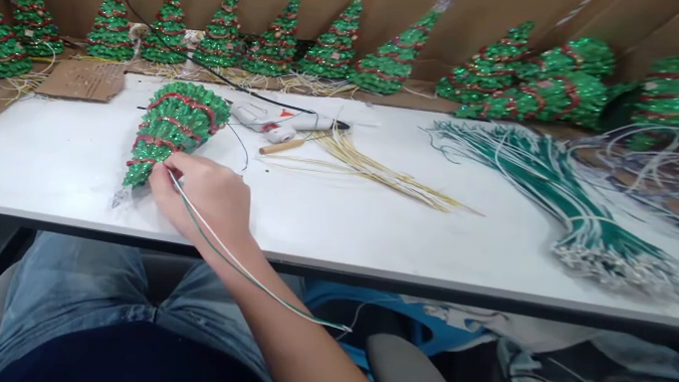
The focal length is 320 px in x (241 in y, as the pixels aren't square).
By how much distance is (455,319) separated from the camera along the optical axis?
2.055 feet

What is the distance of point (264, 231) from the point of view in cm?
31.5

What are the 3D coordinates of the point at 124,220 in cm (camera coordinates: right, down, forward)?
(-17.4, 4.4, 25.0)

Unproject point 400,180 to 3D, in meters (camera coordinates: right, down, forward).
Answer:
(0.061, -0.018, 0.450)

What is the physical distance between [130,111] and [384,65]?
46.4 cm

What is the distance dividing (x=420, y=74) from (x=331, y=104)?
298mm

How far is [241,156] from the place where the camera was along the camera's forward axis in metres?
0.382

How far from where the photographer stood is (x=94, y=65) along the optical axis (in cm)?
40.8

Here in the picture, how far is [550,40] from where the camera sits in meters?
0.797

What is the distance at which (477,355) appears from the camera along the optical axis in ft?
3.350

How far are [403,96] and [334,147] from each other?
0.306 m

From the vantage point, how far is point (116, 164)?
297 millimetres

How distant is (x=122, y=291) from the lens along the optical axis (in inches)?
16.30

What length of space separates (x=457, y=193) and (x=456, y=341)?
0.508 meters

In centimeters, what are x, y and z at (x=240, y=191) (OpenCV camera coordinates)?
(-7.2, 0.4, 27.1)

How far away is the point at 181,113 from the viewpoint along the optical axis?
0.965ft
